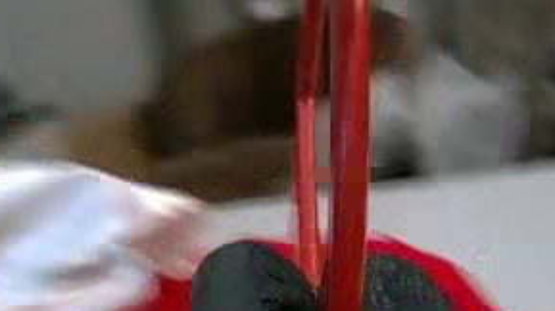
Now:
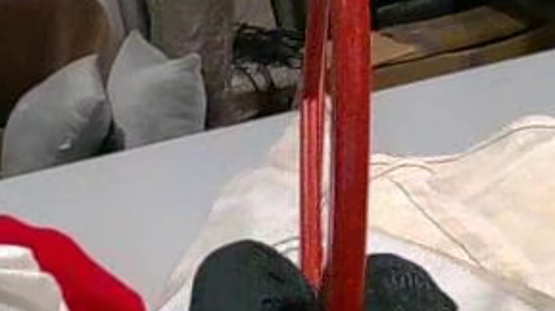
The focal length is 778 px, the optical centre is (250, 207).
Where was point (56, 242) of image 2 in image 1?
[440, 274]
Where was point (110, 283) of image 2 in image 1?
out of view
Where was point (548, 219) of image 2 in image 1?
out of view
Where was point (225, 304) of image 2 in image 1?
on the gripper
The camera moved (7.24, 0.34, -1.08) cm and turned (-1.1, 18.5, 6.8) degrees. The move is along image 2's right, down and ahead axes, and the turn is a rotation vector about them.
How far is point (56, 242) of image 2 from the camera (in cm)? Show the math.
Same point in image 1: (440, 274)
Lens distortion: small
Corrected for the turn = (440, 274) rotated by (1.1, -18.5, -6.8) degrees = (191, 250)
Parallax in x = 191 - 56 = 135 px
Pixels from centre = 191 - 250 = -59 px
Depth = (focal length * move right - pixels from centre * move ahead) / parallax = (778 * 7.24 - (-59) * (-1.08)) / 135 = (5632.72 - 63.72) / 135 = 5569 / 135 = 41.3 cm
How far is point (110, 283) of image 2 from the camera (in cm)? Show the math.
Same point in image 1: out of view, so can't triangulate
Estimated depth: about 39.5 cm
